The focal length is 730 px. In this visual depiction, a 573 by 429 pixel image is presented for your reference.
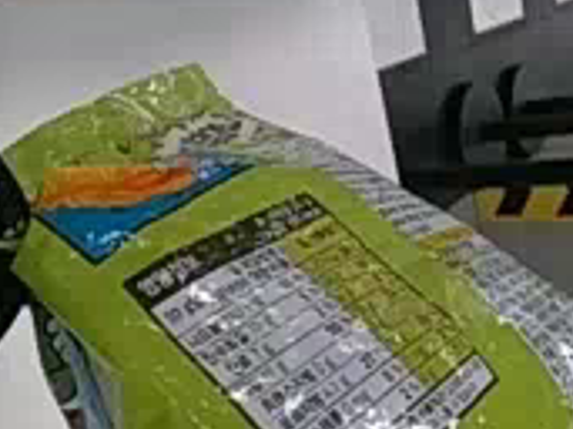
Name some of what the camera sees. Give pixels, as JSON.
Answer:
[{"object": "green bag", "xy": [340, 380]}]

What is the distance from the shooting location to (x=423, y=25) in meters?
2.041

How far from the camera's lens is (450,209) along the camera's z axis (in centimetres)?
217.2

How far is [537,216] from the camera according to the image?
2165 mm

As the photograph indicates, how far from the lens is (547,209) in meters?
2.149

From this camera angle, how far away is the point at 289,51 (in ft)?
1.424

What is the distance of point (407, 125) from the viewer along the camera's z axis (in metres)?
1.978

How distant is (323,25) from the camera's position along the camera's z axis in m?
0.453

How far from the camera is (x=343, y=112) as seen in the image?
1.554 ft

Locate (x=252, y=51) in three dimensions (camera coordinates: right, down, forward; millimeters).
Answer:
(-20, -92, 416)
